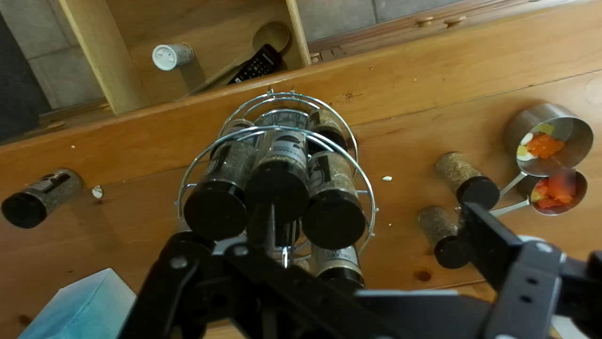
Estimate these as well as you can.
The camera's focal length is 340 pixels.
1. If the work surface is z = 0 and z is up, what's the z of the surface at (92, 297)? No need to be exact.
It's 61 mm up.
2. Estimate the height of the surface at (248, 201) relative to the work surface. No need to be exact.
Its height is 234 mm.
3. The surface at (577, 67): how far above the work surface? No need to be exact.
It's 0 mm up.
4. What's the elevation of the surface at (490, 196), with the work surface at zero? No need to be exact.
It's 88 mm up.
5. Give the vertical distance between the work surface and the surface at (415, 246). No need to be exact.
It's 0 mm up.
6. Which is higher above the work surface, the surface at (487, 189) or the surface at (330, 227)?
It's the surface at (330, 227).
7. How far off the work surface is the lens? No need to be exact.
The camera is at 432 mm.
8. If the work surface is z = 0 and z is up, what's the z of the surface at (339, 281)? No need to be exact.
It's 233 mm up.
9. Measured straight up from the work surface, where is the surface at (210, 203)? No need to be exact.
It's 238 mm up.
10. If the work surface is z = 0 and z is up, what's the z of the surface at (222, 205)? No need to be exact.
It's 238 mm up.
